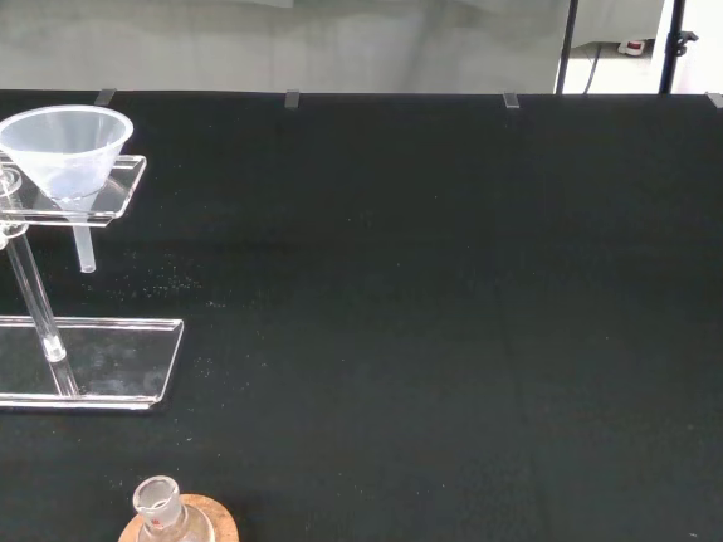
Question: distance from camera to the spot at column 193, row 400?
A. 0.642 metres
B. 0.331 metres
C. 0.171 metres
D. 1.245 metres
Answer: A

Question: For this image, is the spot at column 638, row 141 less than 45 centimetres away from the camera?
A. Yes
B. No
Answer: B

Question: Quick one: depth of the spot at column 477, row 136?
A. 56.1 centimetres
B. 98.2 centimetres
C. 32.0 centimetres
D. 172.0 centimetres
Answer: B

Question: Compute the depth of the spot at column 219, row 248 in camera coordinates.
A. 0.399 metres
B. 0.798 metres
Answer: B

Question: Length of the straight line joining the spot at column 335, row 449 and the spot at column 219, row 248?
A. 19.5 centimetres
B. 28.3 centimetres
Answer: B

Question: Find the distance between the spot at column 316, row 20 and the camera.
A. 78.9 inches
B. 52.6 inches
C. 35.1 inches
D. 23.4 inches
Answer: B

